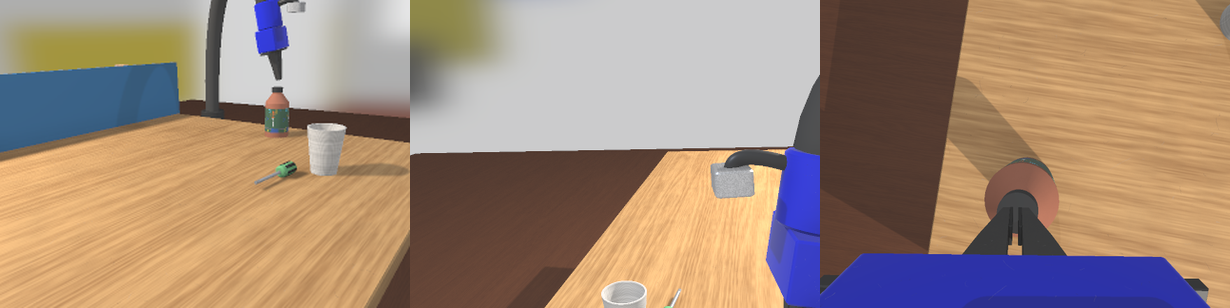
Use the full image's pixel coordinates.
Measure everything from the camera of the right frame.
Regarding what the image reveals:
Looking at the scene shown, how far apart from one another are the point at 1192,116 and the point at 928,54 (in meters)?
0.990

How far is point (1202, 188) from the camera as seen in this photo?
31.4 centimetres

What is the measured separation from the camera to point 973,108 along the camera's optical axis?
326 millimetres

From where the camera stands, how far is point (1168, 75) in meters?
0.311

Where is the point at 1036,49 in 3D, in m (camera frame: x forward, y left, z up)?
(0.318, -0.014, 0.129)

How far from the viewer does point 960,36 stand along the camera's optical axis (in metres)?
1.017

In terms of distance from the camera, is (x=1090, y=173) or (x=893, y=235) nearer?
(x=1090, y=173)

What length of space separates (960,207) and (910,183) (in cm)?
81.7

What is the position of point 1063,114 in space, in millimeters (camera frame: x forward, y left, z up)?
(320, -48, 49)

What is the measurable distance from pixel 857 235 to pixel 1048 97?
1.119m

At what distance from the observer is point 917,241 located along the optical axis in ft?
3.483

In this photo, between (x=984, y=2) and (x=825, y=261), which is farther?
(x=825, y=261)

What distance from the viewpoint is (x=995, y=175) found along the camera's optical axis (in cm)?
22.9

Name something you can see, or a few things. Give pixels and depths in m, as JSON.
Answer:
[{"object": "bottle", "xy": [1028, 183], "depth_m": 0.210}]

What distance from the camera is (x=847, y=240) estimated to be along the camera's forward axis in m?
1.079

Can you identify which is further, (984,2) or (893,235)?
(893,235)

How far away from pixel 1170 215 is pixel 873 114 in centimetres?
110.5

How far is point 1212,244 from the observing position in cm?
31.6
